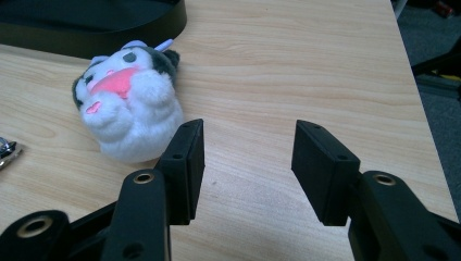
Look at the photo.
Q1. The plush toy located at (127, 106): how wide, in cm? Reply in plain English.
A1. The plush toy located at (127, 106) is approximately 4.9 cm in width.

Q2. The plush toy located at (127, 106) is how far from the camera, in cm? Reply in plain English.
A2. Measured from the camera, the plush toy located at (127, 106) is 12.3 cm away.

